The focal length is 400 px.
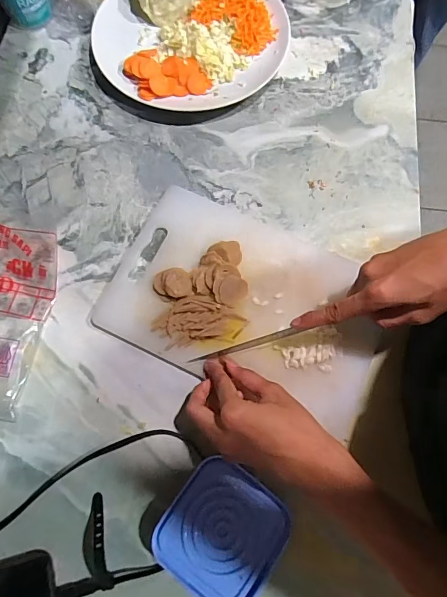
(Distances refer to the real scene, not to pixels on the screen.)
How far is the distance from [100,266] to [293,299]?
227 millimetres

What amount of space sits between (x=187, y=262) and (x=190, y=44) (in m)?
0.301

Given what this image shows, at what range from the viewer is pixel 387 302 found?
0.341 meters

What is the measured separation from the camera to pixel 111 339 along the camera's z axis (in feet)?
1.473

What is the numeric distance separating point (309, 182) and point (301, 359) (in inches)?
8.81

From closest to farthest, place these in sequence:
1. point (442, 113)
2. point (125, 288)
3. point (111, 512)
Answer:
point (111, 512) → point (125, 288) → point (442, 113)

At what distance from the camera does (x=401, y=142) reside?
51.0 centimetres

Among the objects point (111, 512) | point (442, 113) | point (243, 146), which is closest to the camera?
point (111, 512)

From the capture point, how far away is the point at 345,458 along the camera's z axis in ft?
1.147

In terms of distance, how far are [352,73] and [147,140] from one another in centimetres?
30.0

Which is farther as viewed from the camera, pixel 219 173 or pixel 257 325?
pixel 219 173

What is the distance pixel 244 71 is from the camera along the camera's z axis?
523 millimetres

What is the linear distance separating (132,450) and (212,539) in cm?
11.0

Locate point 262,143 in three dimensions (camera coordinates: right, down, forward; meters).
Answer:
(0.051, -0.203, 0.510)

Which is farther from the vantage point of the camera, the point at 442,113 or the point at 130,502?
the point at 442,113

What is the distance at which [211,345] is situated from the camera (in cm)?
43.9

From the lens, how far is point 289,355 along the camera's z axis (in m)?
0.431

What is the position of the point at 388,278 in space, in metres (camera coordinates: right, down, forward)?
(0.140, -0.017, 0.339)

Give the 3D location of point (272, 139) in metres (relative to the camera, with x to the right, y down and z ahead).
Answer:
(0.065, -0.209, 0.512)

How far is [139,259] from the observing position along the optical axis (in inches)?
18.59

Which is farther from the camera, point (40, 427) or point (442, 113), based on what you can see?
point (442, 113)

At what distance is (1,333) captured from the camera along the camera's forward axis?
446mm

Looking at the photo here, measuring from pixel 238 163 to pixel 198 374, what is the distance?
10.52 inches
